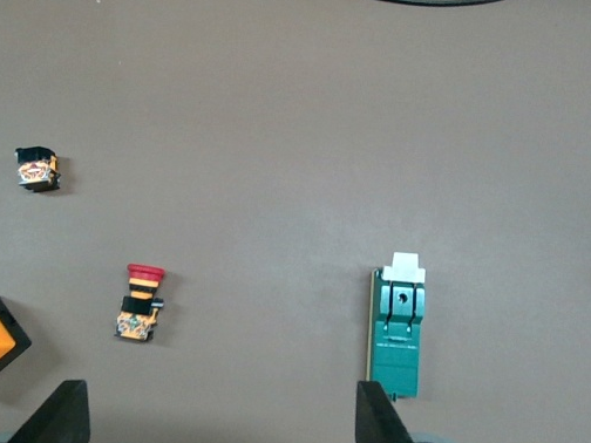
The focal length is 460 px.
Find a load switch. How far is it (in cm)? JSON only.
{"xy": [398, 334], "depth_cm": 43.0}
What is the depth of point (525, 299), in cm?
46.0
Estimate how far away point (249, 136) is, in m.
0.51
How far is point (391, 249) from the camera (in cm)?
47.8
